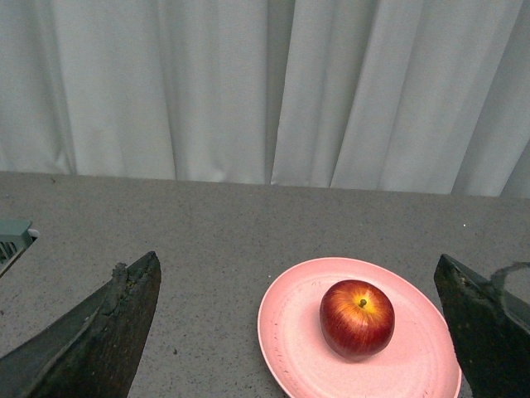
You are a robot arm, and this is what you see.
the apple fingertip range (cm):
27
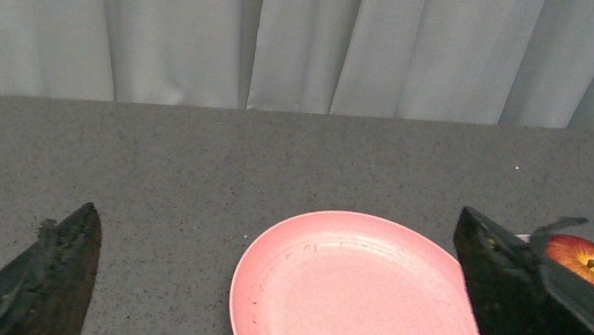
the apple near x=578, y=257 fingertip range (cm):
40
